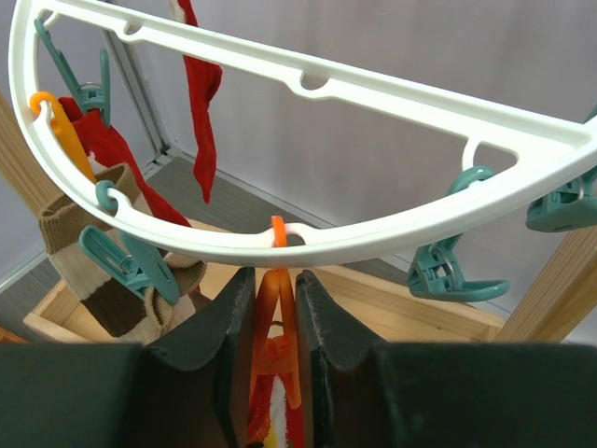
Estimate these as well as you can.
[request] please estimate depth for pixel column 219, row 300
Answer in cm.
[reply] 10.9 centimetres
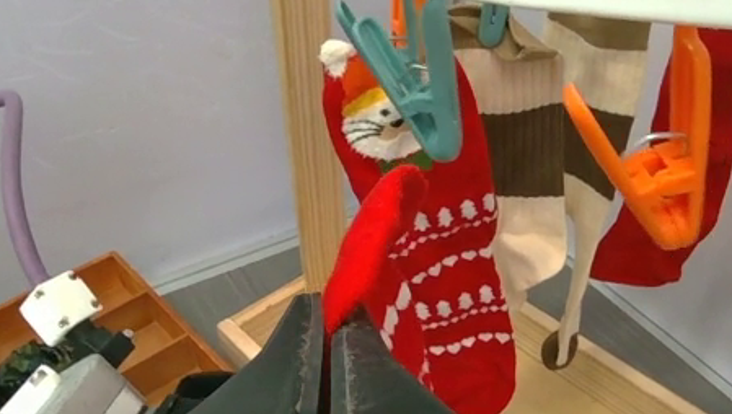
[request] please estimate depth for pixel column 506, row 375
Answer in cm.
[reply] 46.8 centimetres
